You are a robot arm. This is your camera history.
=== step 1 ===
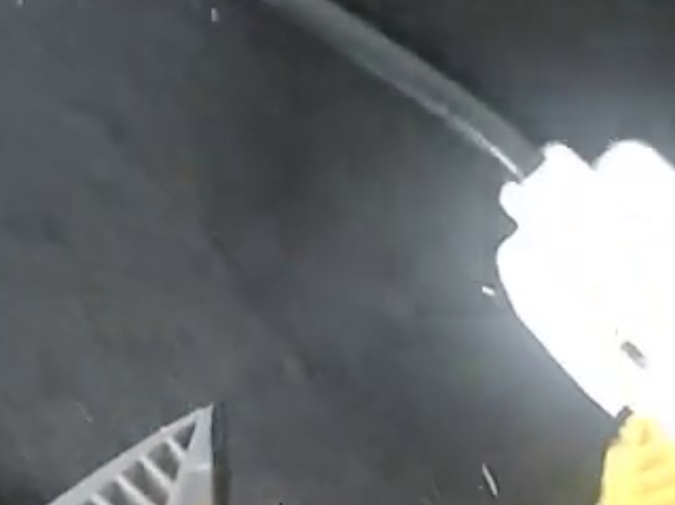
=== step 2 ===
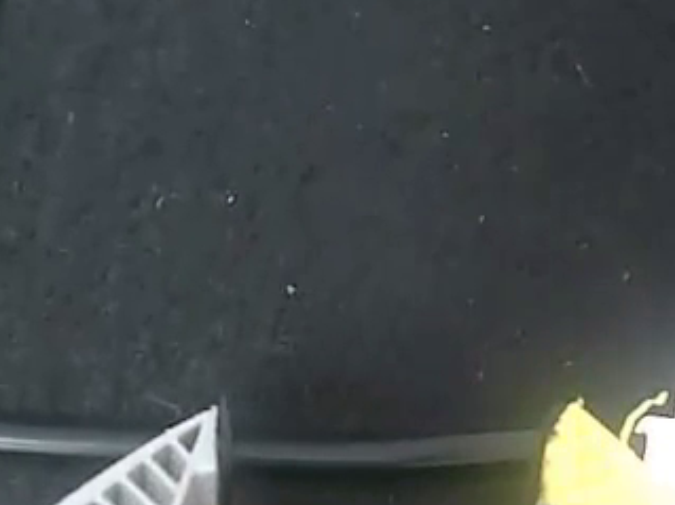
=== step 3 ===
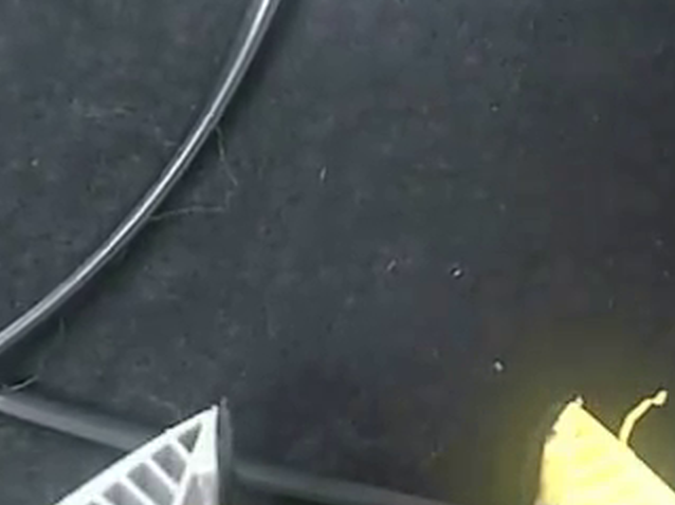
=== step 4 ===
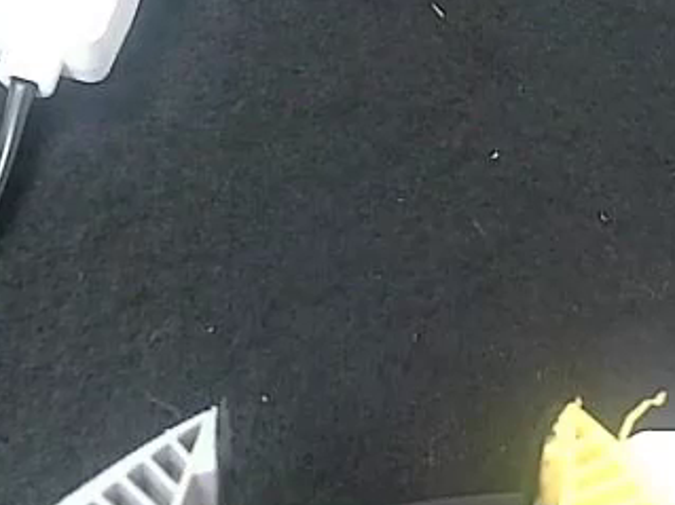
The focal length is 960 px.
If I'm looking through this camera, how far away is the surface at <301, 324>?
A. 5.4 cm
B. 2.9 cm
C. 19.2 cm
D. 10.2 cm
C
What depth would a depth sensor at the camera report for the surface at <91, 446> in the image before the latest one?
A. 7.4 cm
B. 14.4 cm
B
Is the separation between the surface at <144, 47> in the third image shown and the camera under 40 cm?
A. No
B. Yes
B
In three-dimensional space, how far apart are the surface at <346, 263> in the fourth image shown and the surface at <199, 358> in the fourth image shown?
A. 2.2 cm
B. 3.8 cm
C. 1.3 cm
B
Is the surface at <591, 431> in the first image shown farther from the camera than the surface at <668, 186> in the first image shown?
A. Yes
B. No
A
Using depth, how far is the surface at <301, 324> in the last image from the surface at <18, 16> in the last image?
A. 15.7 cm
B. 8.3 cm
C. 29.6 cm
B
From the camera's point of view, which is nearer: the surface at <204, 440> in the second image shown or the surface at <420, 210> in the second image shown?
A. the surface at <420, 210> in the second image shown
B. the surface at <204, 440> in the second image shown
B
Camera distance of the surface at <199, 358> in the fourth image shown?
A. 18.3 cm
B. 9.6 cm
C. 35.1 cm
A
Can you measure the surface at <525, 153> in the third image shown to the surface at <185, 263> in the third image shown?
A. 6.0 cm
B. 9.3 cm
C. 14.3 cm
A
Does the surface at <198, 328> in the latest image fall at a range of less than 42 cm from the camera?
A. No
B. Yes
B
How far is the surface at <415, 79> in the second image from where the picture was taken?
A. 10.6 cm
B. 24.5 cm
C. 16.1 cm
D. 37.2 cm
C
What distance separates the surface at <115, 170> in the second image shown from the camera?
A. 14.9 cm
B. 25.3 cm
A
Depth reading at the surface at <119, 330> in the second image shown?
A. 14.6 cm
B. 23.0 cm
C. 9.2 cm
A
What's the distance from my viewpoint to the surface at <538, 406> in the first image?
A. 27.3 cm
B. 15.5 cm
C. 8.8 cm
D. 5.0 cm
B
